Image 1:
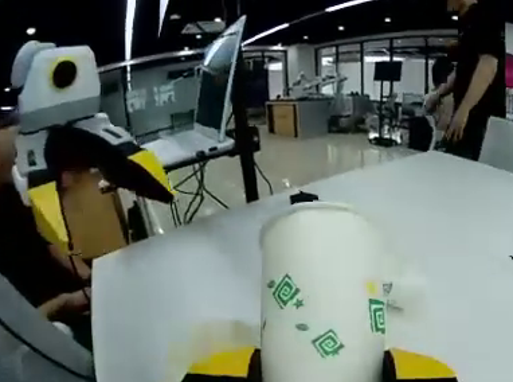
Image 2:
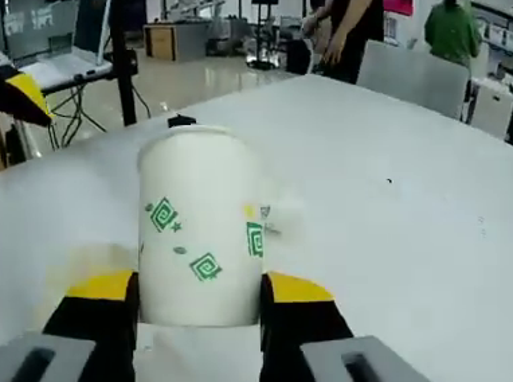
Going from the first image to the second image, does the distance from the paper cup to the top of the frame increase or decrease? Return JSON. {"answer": "decrease"}
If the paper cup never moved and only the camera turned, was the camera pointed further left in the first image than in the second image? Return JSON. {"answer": "yes"}
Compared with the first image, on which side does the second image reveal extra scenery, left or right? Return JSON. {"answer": "right"}
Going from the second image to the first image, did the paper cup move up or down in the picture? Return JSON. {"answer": "down"}
